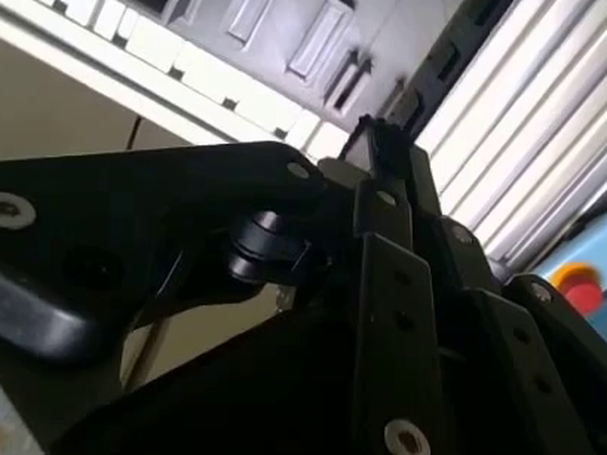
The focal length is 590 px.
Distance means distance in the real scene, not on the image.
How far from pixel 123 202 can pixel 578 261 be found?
0.378 metres

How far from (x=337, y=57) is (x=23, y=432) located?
1.087 ft

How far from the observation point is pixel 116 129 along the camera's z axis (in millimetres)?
421

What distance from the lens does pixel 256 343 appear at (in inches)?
3.20

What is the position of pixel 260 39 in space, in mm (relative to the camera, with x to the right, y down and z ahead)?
(-27, -118, 366)

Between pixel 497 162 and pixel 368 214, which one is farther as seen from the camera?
pixel 497 162

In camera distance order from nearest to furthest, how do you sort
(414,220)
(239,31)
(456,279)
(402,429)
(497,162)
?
(402,429)
(456,279)
(414,220)
(239,31)
(497,162)

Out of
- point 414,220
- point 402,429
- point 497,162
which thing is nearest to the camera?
point 402,429

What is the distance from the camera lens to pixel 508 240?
1.427 feet

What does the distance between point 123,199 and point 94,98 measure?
0.355 metres

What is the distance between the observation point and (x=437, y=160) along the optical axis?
40.7 centimetres

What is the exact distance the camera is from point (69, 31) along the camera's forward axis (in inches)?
15.15

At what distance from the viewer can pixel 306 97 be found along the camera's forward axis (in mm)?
381

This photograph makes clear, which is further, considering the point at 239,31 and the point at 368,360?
the point at 239,31

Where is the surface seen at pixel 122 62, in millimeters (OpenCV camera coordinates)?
(-118, -108, 392)

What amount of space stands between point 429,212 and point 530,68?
286 millimetres

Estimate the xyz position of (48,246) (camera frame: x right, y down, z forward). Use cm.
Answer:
(-3.0, 0.2, 7.4)

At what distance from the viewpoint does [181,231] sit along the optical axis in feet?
0.302

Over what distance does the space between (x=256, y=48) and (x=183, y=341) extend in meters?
0.271

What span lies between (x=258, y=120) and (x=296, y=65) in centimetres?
5.3

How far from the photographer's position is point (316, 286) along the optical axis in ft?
0.361

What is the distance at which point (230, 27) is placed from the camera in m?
0.359

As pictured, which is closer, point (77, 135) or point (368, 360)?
point (368, 360)
